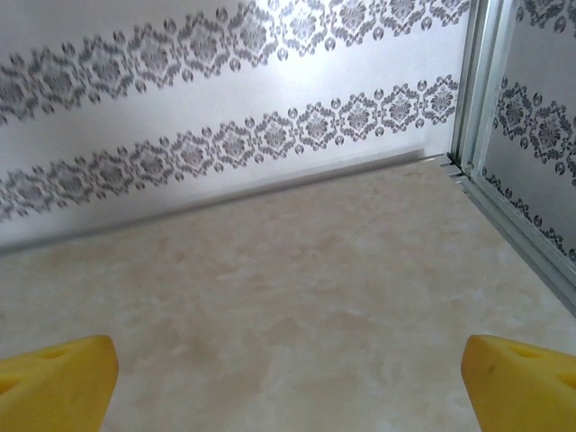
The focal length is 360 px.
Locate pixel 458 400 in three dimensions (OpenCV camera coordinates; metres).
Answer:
(0.134, 0.141, 0.275)

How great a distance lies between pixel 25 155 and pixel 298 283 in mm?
397

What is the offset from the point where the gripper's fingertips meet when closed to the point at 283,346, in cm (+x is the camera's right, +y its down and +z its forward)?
(-0.5, 8.4, 24.2)

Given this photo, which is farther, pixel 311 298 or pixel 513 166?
pixel 513 166

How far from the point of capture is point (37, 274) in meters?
0.471

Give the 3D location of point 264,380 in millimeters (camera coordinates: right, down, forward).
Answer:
(-21, 143, 313)

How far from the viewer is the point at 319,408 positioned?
288 millimetres

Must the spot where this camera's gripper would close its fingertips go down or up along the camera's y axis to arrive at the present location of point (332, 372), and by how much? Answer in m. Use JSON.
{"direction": "down", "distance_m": 0.098}

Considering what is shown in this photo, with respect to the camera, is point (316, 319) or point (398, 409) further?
point (316, 319)

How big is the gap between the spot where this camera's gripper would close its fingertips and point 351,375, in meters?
0.238

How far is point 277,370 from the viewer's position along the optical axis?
318 mm

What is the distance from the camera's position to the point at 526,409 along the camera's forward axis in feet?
0.231

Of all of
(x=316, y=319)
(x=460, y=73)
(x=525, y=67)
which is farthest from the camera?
(x=460, y=73)

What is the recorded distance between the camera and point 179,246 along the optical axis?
18.39 inches

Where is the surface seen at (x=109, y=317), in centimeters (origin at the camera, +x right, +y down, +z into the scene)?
(-20.1, 11.0, 39.6)

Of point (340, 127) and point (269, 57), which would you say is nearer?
point (269, 57)

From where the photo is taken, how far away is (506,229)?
40.9 cm

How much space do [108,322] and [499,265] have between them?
1.391ft

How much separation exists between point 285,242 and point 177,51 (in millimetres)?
260

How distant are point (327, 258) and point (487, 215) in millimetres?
213

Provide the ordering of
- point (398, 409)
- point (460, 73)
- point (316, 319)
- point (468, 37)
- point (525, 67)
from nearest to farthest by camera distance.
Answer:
point (398, 409)
point (316, 319)
point (525, 67)
point (468, 37)
point (460, 73)

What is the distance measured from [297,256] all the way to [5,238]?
45.8 cm

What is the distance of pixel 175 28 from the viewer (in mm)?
397

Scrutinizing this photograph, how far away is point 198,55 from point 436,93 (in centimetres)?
32.1

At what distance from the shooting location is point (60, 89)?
420 millimetres

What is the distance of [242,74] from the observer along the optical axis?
43.8cm

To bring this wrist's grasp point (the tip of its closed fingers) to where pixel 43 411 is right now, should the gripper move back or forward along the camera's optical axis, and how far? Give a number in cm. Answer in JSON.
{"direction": "back", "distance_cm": 2.6}
